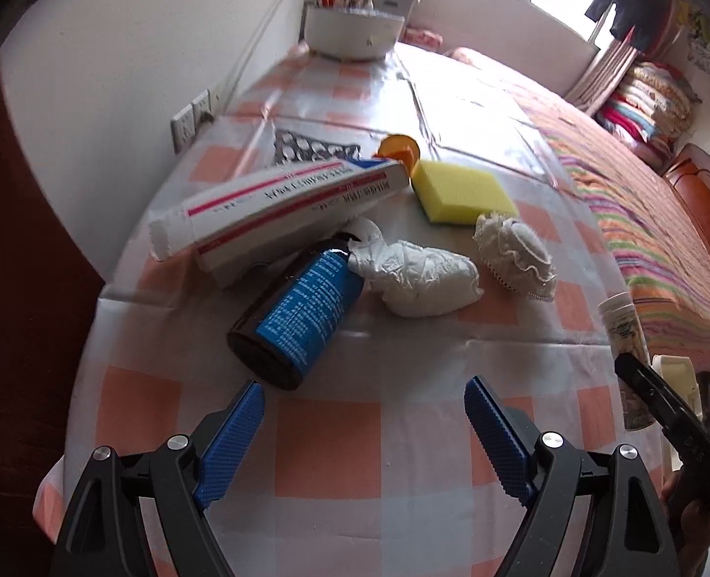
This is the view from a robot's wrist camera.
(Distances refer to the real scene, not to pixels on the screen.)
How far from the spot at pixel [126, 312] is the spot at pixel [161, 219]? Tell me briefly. 2.7 inches
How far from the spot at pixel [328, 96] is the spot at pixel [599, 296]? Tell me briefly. 16.8 inches
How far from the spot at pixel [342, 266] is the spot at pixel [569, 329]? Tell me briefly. 8.4 inches
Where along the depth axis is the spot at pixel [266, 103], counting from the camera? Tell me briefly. About 12.4 inches.
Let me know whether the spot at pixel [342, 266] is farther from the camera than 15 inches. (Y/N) N
